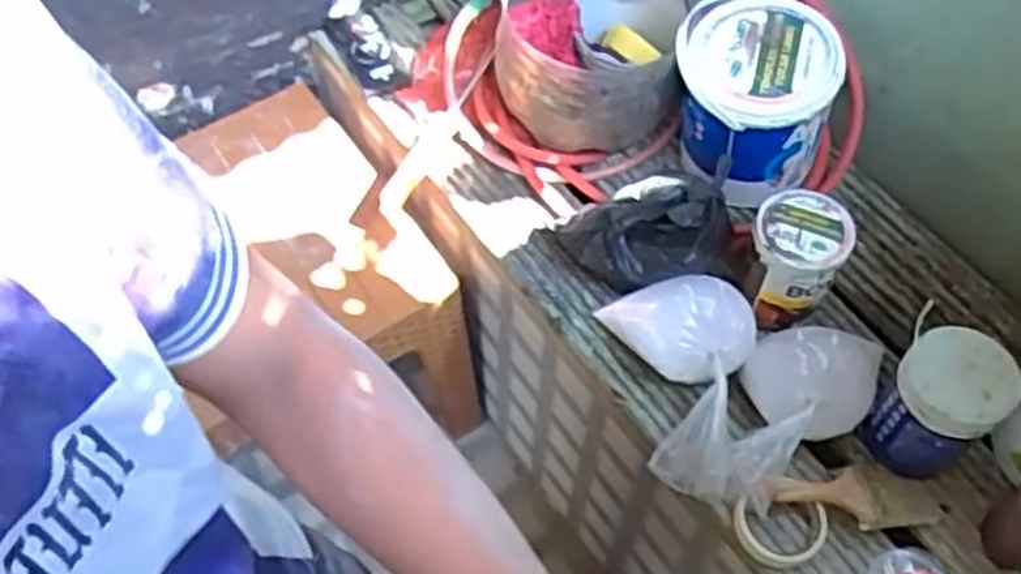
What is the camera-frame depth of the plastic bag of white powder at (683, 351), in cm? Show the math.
Edges: (642, 288), (719, 499)
True span across the line of sight ~ 25.5 cm
Span in pixels = sqrt((719 - 642)**2 + (499 - 288)**2) = 225 px
Focal length ~ 940 px
Distance from the camera = focal length * true span / span in pixels = 940 * 25.5 / 225 = 106.5 cm
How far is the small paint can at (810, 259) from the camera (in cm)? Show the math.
Edges: (787, 189), (787, 327)
True span across the line of sight ~ 16.2 cm
Span in pixels = 327 - 189 = 138 px
Distance from the camera = focal length * true span / span in pixels = 940 * 16.2 / 138 = 110.3 cm
